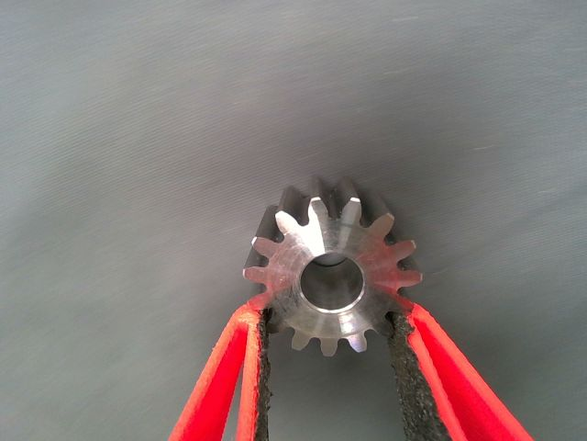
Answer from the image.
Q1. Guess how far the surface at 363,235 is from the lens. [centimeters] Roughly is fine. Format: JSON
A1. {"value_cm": 8}

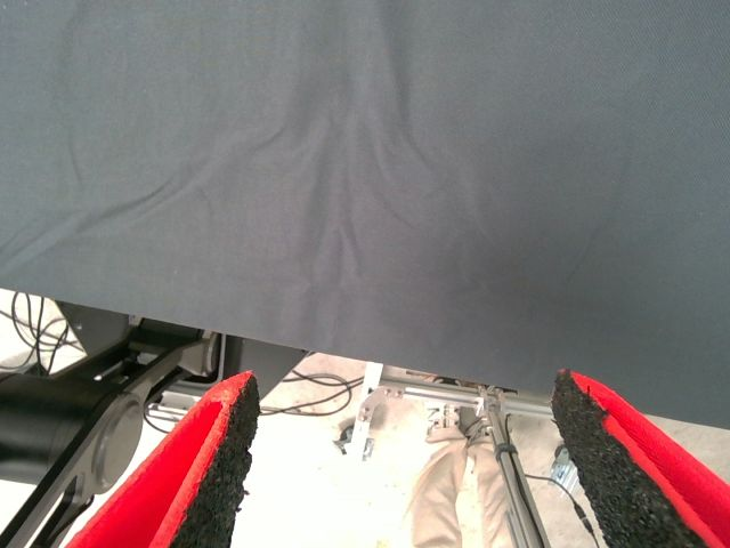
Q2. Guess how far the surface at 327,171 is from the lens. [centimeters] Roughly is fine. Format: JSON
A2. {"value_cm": 25}

